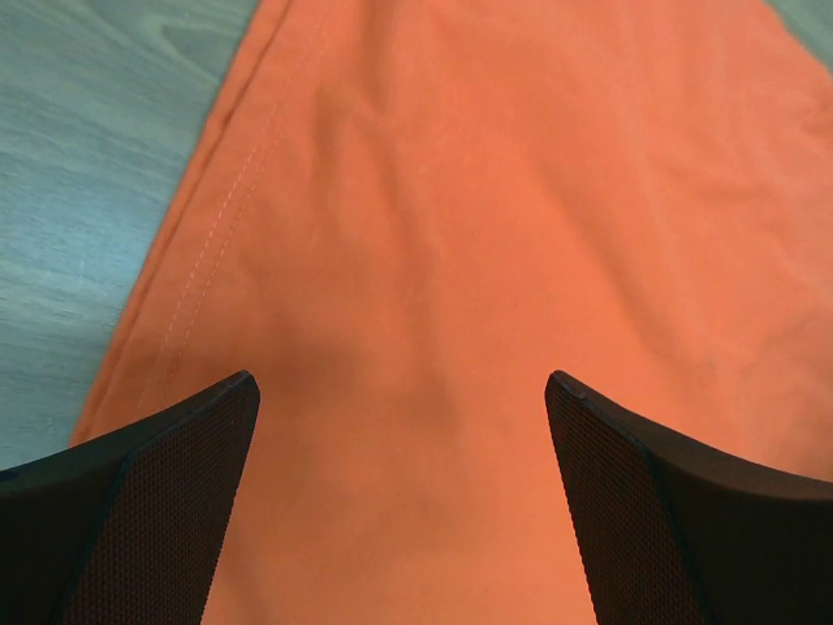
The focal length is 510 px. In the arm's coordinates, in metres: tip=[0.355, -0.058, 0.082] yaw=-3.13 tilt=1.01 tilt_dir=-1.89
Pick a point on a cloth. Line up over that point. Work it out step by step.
Cloth: pixel (444, 202)
Going straight down, the gripper lands at: (335, 373)
Error right in the picture ≈ 0.048 m
Error up in the picture ≈ 0.072 m
Picture right, in the arm's axes = (cos(yaw), sin(yaw)) = (cos(-3.13), sin(-3.13)) = (-1.000, -0.012)
Picture up, in the arm's axes = (-sin(yaw), cos(yaw)) = (0.012, -1.000)
Move = error right × picture right + error up × picture up = 0.048 × (-1.000, -0.012) + 0.072 × (0.012, -1.000) = (-0.047, -0.073) m
New position = tip + move = (0.355, -0.058) + (-0.047, -0.073) = (0.308, -0.131) m
Distance to move = √((-0.047)² + (-0.073)²) = 0.087 m
Lined up already (within 0.02 m)? 0.087 ≥ 0.02, so no
